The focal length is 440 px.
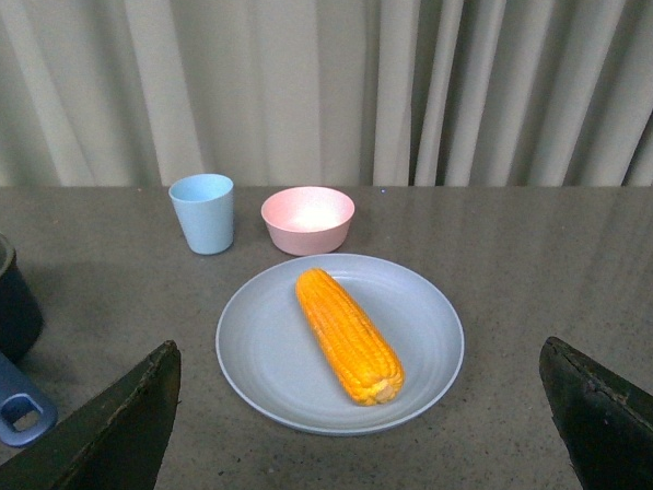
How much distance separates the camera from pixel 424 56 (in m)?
0.622

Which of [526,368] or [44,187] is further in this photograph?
[44,187]

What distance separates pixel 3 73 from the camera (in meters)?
0.660

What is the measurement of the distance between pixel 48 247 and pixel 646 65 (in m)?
0.858

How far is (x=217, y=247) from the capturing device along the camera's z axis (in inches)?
22.03

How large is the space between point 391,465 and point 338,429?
46 millimetres

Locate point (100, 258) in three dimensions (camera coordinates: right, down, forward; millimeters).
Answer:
(-291, 18, 554)

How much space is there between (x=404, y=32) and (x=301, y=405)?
490 mm

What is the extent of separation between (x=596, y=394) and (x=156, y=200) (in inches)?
27.49

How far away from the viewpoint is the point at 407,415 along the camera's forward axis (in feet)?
1.088

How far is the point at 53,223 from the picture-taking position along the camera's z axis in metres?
0.630

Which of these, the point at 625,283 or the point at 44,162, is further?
the point at 44,162

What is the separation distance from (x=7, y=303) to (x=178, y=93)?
38.3 centimetres

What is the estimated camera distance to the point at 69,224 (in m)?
0.627

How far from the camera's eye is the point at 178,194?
1.799ft

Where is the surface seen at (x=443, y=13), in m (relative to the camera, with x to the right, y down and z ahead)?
(0.154, -0.304, 0.574)

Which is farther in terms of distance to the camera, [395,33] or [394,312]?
[395,33]

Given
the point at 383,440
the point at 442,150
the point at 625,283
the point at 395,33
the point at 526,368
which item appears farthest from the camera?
the point at 442,150

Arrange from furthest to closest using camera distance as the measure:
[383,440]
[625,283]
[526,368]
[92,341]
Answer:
[625,283] > [92,341] > [526,368] > [383,440]

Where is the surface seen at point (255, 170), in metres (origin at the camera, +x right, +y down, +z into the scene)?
(-0.122, -0.129, 0.750)

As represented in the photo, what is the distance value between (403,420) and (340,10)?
0.522 meters

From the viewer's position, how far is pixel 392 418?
1.115 feet

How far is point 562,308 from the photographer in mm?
471
